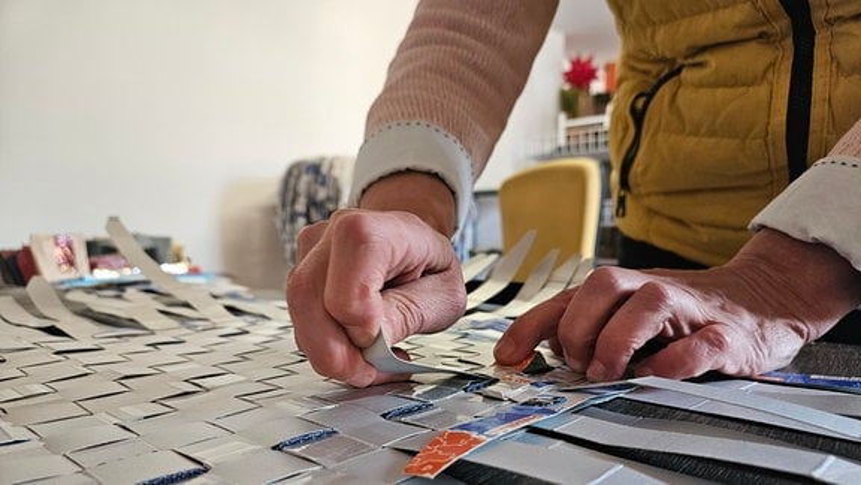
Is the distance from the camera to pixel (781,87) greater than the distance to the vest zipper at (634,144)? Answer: No.
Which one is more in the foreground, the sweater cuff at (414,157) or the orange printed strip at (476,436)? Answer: The orange printed strip.
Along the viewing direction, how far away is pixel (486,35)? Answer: 101.4 centimeters.
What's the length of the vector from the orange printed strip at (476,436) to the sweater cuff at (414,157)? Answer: 36.2 centimeters.
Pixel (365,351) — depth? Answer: 67.0 centimeters.
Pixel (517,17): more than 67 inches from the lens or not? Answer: No.
